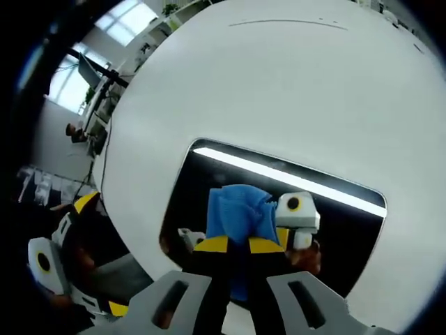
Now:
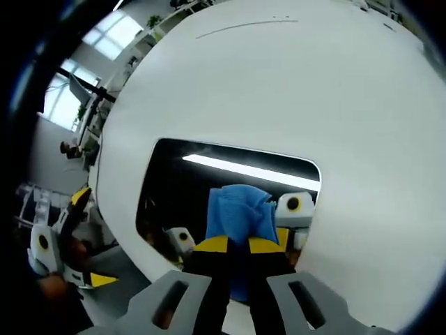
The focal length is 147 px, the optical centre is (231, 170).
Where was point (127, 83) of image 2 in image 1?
[140, 69]
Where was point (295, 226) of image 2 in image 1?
moved
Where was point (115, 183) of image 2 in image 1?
[125, 184]
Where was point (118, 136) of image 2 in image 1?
[129, 127]
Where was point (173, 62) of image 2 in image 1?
[201, 48]
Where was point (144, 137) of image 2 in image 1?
[167, 134]
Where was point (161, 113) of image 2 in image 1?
[191, 106]
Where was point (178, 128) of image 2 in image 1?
[220, 128]
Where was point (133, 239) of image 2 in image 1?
[150, 255]
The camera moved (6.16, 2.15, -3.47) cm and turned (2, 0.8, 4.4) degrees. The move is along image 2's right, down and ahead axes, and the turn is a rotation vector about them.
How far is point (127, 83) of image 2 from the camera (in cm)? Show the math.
Match in image 1: (140, 69)
Lens distortion: too large to triangulate
Depth ~ 47.9 cm
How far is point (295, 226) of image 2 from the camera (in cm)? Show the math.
Match in image 1: it moved, so can't triangulate
Depth ~ 10.8 cm
